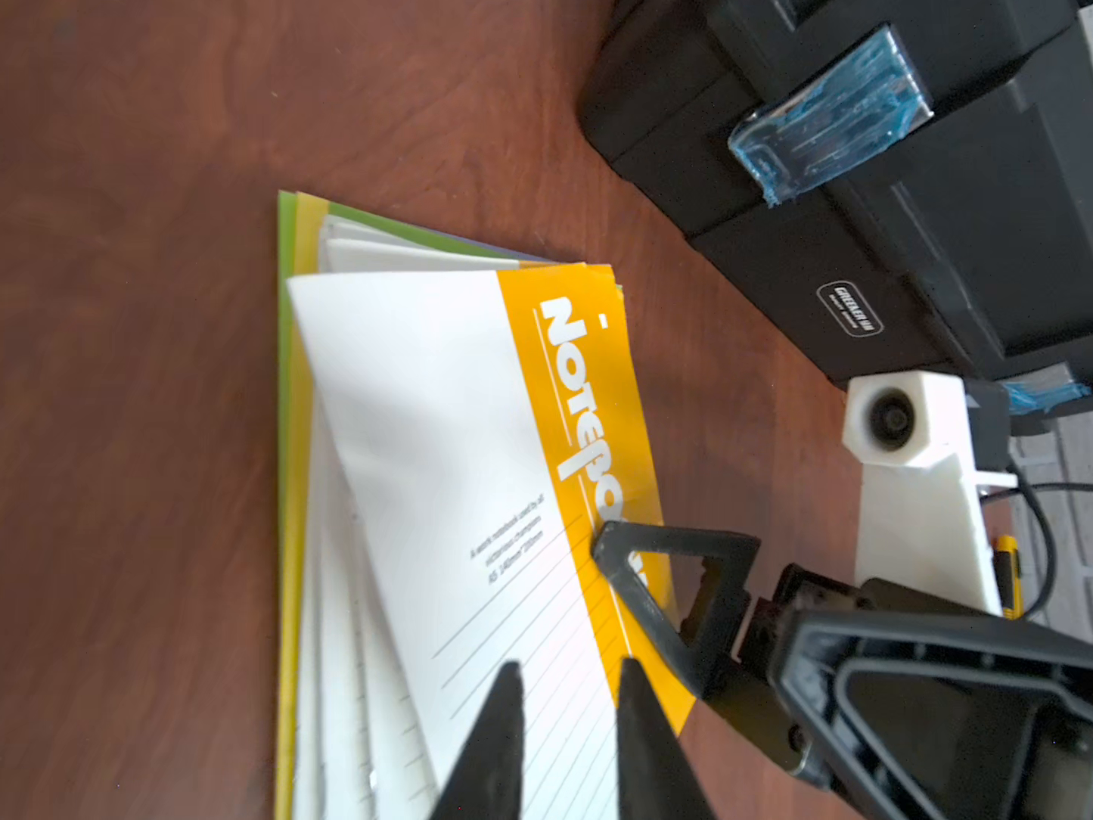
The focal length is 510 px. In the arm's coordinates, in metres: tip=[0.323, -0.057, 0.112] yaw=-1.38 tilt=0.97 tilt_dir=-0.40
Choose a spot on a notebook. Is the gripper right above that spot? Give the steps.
Notebook: at (457, 431)
Spot straight below the gripper: (407, 627)
Gap right in the picture ≈ 0.010 m
Gap up in the picture ≈ 0.058 m
Picture right, in the arm's axes = (cos(yaw), sin(yaw)) = (cos(-1.38), sin(-1.38)) = (0.190, -0.982)
Picture up, in the arm's axes = (-sin(yaw), cos(yaw)) = (0.982, 0.190)
Move = gap right × picture right + gap up × picture up = 0.010 × (0.190, -0.982) + 0.058 × (0.982, 0.190) = (0.059, 0.001) m
Goal = tip + move = (0.323, -0.057) + (0.059, 0.001) = (0.382, -0.056) m
Length of the move = √(0.059² + 0.001²) = 0.059 m
Lined up (within 0.02 m)? 0.059 ≥ 0.02, so no
